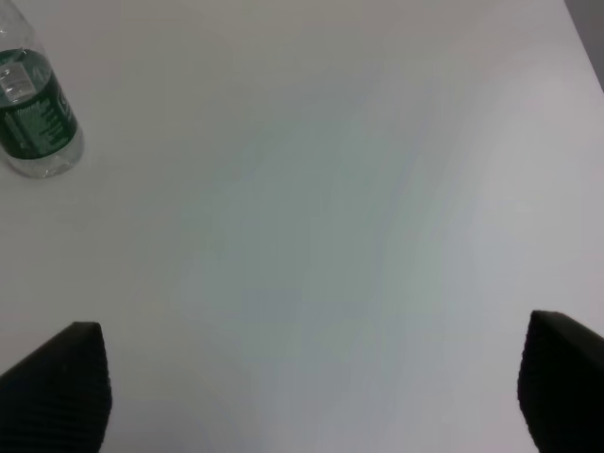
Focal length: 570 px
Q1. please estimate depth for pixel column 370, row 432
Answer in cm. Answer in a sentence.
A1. Pixel column 370, row 432 has a depth from the camera of 31.9 cm.

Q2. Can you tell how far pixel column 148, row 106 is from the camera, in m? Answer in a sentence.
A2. Relative to the camera, pixel column 148, row 106 sits at a depth of 0.453 m.

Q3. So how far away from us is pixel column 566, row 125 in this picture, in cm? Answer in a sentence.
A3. The estimated depth of pixel column 566, row 125 from the camera is 46.5 cm.

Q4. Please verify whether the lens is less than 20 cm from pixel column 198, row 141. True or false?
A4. false

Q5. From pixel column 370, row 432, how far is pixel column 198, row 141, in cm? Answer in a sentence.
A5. The actual distance between pixel column 370, row 432 and pixel column 198, row 141 is close to 24.4 cm.

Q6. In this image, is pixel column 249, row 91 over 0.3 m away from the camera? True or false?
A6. true

